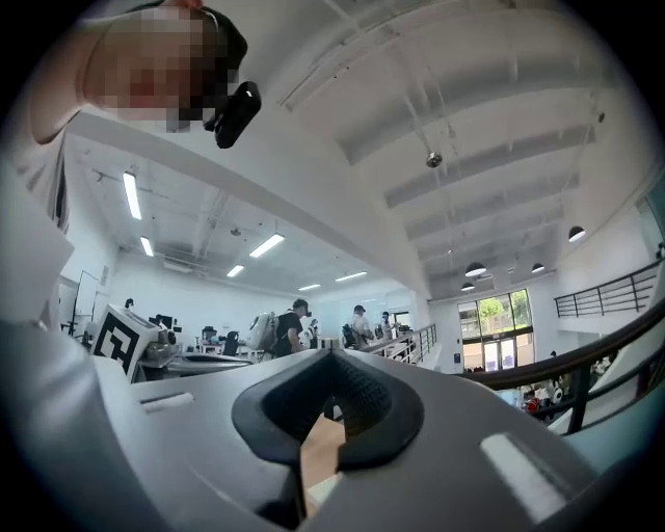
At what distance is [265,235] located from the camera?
3.99 meters

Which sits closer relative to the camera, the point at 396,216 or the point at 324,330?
the point at 396,216

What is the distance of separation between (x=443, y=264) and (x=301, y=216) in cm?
582.7

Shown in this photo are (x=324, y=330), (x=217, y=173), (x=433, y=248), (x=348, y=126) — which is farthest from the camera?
(x=324, y=330)

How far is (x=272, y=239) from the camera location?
2771mm

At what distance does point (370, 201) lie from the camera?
96.37 inches

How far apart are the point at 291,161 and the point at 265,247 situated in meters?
2.12

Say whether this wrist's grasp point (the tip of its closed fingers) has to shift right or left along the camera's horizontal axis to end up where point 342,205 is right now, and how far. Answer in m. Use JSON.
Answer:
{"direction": "right", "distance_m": 0.119}

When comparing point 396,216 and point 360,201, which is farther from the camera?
point 396,216

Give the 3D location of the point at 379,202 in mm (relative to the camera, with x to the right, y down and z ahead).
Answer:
(907, -1296, 2822)

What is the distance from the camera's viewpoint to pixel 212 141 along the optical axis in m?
0.69

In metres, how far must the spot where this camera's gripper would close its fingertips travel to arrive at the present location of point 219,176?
1.21

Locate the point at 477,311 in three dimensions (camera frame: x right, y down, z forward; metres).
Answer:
(5.816, 1.672, 4.898)

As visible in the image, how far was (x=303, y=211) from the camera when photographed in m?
1.23

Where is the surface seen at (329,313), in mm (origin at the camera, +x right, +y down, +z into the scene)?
(-105, 1797, 6331)

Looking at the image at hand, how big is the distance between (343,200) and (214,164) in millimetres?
1348

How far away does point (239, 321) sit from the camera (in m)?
5.43

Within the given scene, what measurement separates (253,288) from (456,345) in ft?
28.22

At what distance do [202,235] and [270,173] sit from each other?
3817 mm

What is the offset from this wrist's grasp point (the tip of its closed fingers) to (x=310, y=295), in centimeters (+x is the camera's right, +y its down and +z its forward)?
(-101.3, 114.2, 699.7)

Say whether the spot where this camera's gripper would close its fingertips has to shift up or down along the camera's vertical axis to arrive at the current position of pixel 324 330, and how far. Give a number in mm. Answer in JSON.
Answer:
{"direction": "down", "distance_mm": 2449}

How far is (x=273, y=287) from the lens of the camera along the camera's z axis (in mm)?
6651

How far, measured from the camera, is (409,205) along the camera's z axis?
3.11 meters

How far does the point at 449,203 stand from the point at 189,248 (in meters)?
7.39

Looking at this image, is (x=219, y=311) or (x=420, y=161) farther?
(x=219, y=311)

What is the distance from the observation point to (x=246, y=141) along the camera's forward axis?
35.01 inches

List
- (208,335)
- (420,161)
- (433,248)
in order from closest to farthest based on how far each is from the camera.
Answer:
(420,161) → (208,335) → (433,248)
